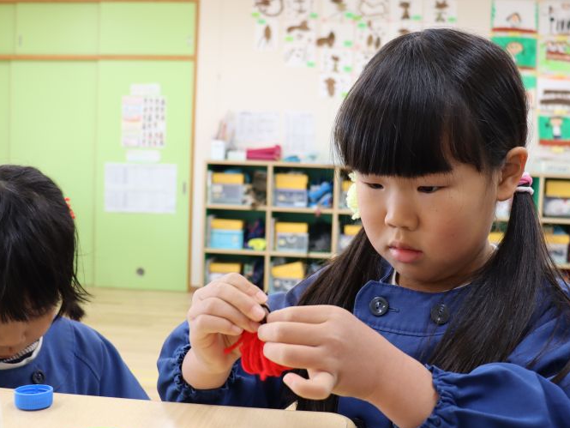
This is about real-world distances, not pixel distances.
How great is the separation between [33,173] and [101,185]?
4333 millimetres

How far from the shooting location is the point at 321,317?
0.53 meters

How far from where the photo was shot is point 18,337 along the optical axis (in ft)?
3.07

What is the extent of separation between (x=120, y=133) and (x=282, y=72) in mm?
1341

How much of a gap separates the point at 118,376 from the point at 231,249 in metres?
3.56

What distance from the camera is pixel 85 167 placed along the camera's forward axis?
5248mm

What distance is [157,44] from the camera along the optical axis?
5066mm

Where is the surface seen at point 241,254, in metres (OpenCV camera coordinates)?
(-0.32, 0.30, 4.79)

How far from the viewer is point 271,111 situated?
4.99 metres

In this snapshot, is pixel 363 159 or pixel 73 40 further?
pixel 73 40

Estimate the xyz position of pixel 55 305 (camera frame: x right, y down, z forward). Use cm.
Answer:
(-33, 13, 96)

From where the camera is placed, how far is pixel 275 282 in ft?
15.2

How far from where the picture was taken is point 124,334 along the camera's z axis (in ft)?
11.8

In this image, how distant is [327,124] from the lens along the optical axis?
498 centimetres

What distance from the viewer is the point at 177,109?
5073 millimetres

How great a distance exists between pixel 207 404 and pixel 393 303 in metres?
0.25

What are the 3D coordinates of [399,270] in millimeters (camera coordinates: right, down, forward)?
(138, 68, 773)

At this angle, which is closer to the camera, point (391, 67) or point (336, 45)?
point (391, 67)

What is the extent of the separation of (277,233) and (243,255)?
368 mm

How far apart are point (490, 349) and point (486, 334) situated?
2 centimetres
